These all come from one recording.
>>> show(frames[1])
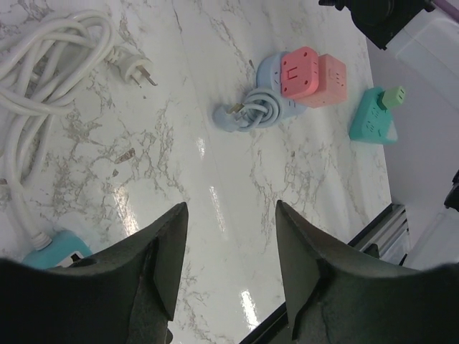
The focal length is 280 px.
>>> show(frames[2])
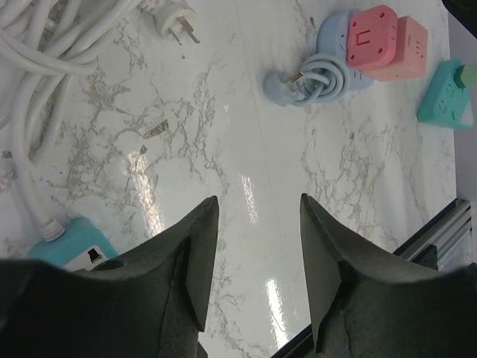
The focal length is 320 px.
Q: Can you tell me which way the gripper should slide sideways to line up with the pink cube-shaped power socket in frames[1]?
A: Right
